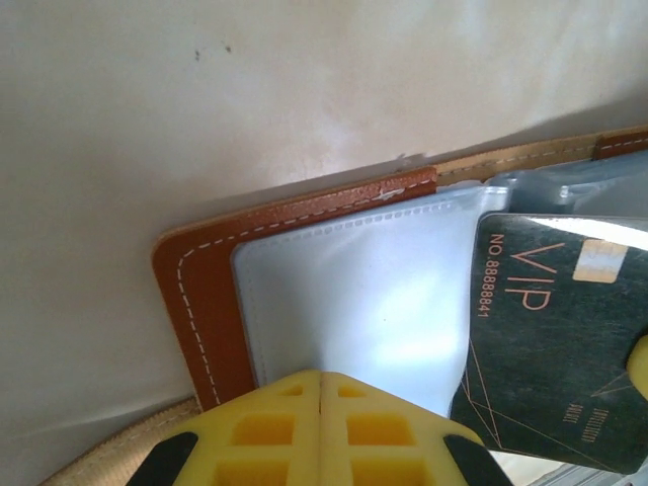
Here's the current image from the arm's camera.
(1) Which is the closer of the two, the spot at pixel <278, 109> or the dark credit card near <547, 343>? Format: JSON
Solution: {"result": "spot at pixel <278, 109>"}
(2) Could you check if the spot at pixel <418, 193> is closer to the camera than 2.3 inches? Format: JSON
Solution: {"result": false}
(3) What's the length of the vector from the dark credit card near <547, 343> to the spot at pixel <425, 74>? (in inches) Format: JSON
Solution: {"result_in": 3.0}
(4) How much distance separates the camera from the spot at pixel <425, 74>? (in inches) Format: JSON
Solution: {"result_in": 2.9}
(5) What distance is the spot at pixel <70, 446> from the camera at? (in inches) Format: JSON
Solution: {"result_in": 3.2}
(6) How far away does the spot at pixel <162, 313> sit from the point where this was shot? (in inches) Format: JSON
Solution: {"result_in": 3.0}
